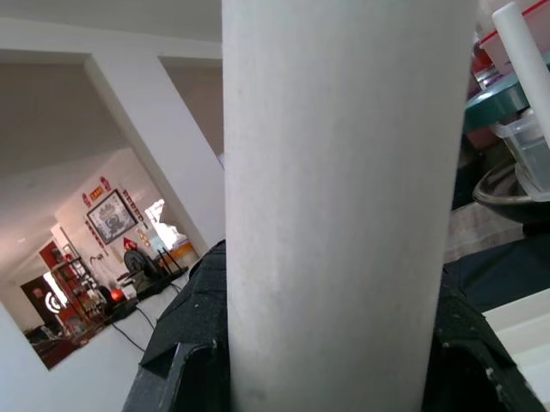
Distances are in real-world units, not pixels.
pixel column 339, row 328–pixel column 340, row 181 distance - 0.022m
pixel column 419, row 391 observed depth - 0.061m
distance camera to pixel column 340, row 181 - 0.051m
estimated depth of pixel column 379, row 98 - 0.051m
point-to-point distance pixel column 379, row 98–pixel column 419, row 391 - 0.050m
